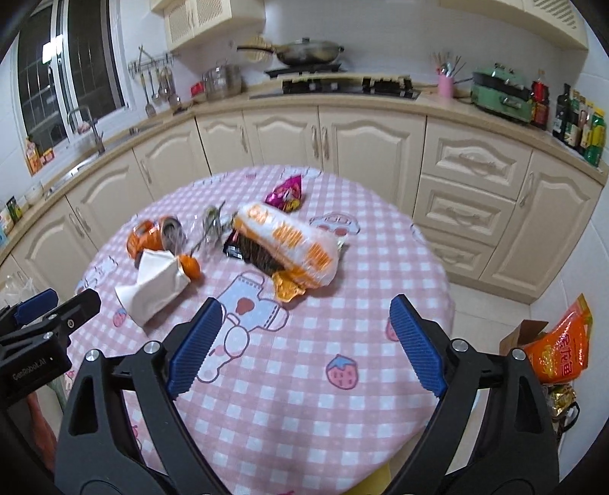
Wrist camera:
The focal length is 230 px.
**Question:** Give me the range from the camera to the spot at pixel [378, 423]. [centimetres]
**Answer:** ~12.7 cm

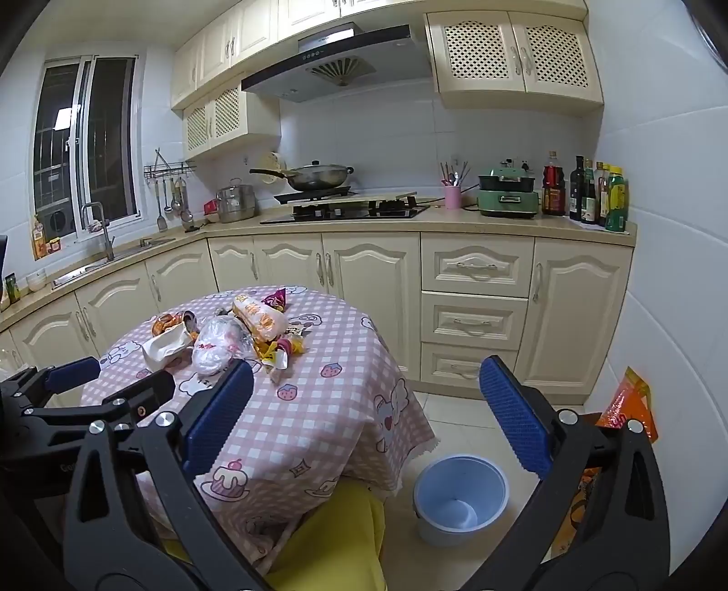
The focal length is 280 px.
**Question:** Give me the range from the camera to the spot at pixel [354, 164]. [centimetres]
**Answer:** ~151.7 cm

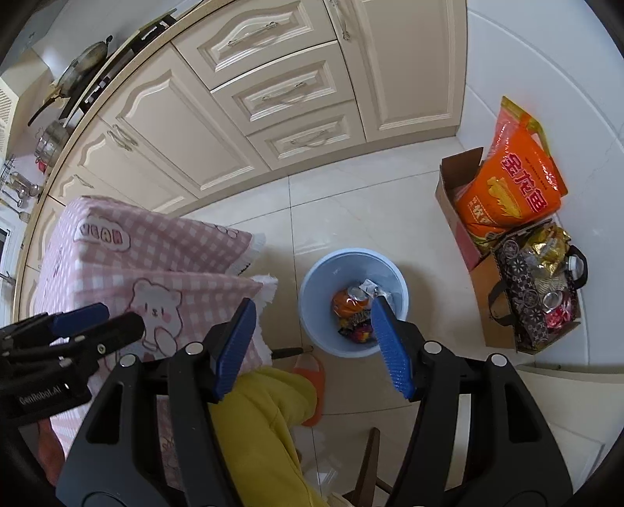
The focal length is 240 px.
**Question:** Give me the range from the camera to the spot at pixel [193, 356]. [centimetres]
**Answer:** ~6.9 cm

